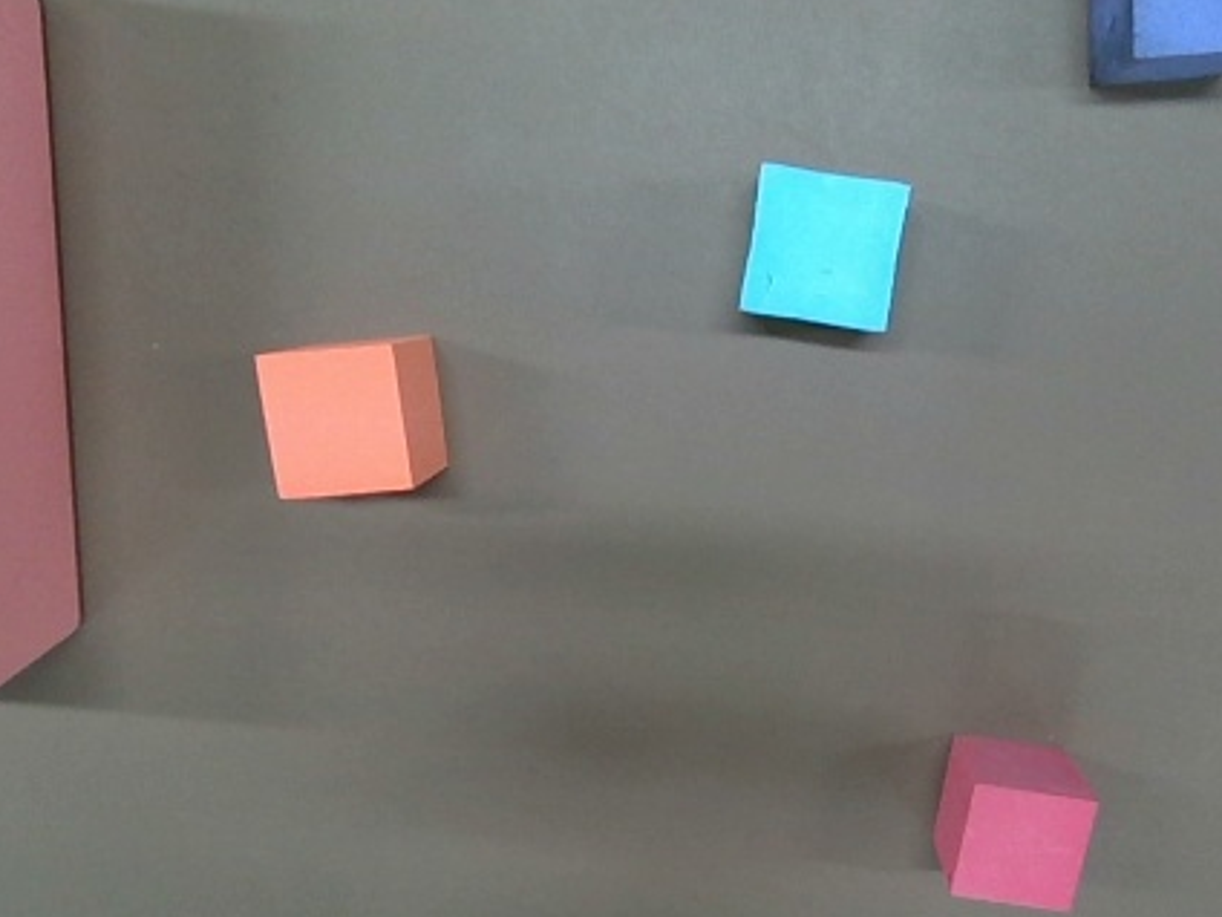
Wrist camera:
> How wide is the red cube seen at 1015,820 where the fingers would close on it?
7.1 cm
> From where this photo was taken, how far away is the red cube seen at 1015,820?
51.5 cm
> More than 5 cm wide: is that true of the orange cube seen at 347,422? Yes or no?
yes
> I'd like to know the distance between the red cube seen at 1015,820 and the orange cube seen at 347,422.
34.6 cm
